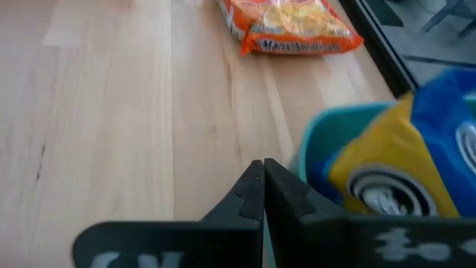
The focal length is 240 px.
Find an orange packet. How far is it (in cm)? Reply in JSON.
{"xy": [298, 27], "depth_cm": 22.0}
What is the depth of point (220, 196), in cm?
15.4
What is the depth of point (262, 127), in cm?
19.1
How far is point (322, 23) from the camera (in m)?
0.232
